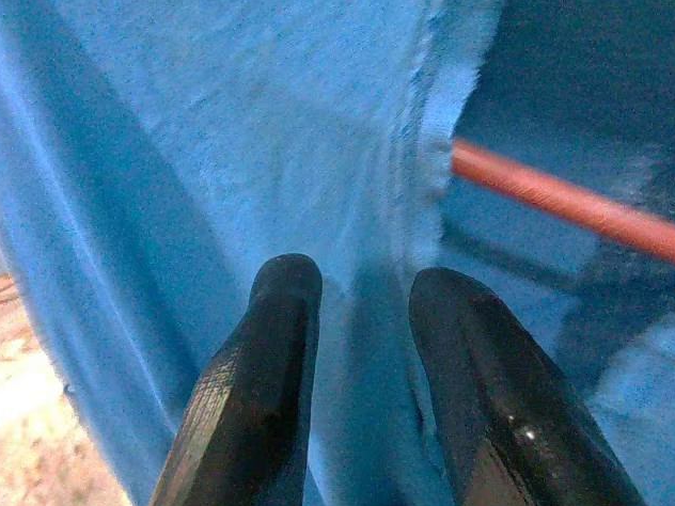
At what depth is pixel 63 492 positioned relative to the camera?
872 millimetres

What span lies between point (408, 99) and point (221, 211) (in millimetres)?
65

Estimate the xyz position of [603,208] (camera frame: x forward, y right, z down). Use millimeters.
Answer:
(105, 65, -11)

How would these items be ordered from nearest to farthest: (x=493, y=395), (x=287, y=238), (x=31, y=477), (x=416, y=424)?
1. (x=493, y=395)
2. (x=416, y=424)
3. (x=287, y=238)
4. (x=31, y=477)

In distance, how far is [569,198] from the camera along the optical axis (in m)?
0.11

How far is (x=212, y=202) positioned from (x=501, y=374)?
0.10 m

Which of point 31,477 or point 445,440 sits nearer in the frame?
point 445,440

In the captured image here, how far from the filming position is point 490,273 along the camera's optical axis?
121 millimetres

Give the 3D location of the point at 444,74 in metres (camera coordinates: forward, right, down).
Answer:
(0.105, 0.026, -0.043)

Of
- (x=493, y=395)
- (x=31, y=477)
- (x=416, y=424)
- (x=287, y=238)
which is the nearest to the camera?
(x=493, y=395)

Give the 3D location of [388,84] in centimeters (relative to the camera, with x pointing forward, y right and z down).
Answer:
(11.0, 1.3, -4.3)

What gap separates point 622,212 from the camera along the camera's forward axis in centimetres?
10.4

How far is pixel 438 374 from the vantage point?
0.07 metres

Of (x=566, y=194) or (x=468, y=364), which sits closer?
(x=468, y=364)

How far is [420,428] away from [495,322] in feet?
0.16

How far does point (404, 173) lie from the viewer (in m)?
0.11

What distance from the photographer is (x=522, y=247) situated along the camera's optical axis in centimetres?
12.1

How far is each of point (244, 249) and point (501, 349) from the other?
0.290ft

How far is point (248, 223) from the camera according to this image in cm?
13.3

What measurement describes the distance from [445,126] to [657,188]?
61mm

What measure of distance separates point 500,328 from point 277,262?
4.8 centimetres

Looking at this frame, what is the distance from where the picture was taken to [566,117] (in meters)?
0.12
